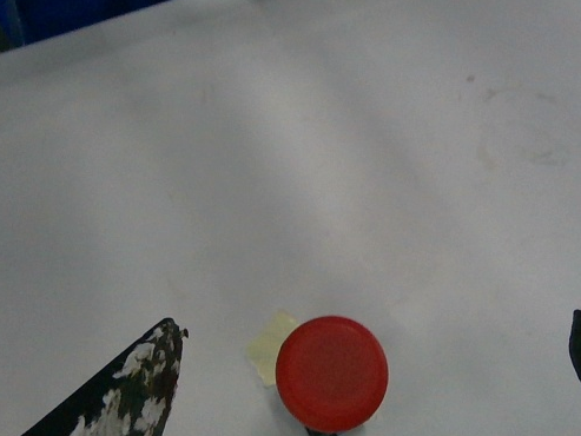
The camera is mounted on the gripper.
**Question:** Tell me the width of the red button in the real world. No need to be exact. Answer in a sentence.
**Answer:** For the red button, the width is 4 cm.

**Question:** What's the z-distance of the small pale yellow scrap from the camera? No need to be exact. Answer in a sentence.
**Answer:** Relative to the camera, the small pale yellow scrap sits at a depth of 23 cm.

**Question:** Where along the depth axis is the red button, counting from the camera? No need to be exact. Answer in a sentence.
**Answer:** From where the picture was taken, the red button is about 16 cm away.

